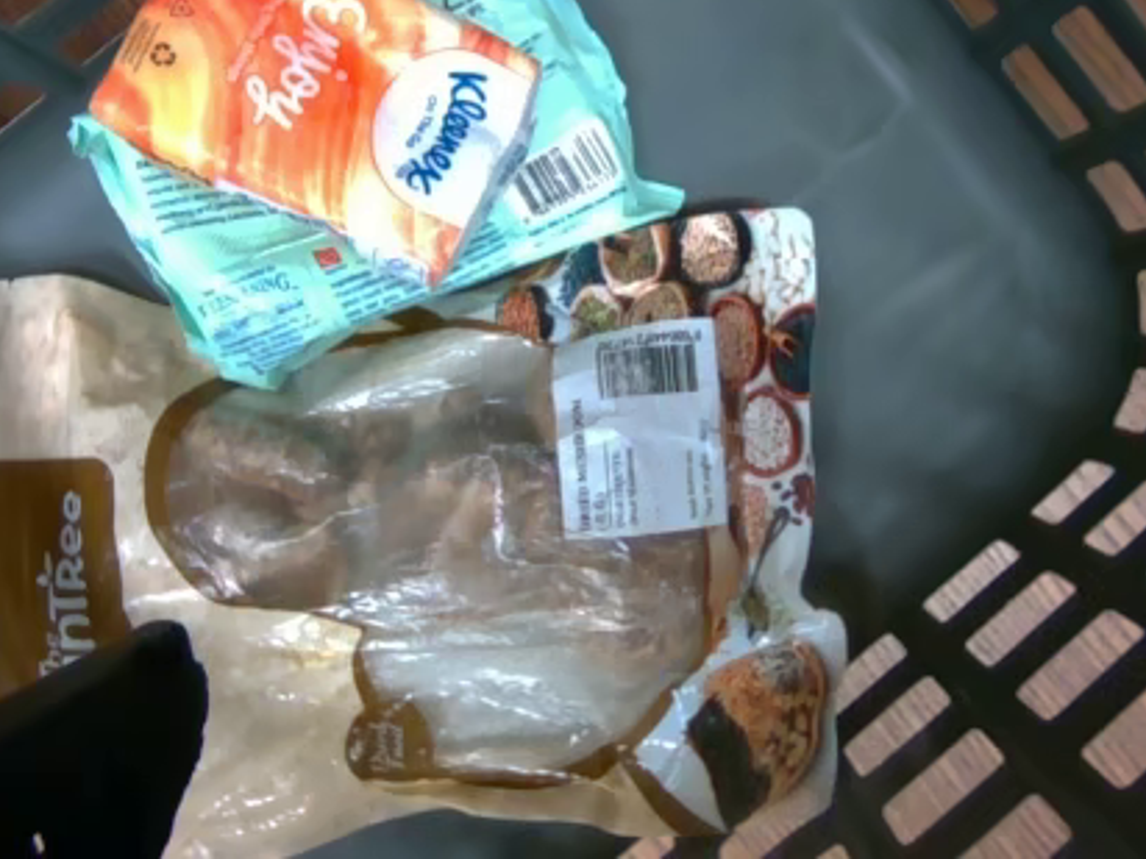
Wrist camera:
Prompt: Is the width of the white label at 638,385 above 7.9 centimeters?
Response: no

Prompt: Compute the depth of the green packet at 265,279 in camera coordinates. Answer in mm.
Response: The camera is 209 millimeters from the green packet at 265,279.

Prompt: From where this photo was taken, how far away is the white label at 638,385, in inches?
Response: 8.6 inches, roughly.

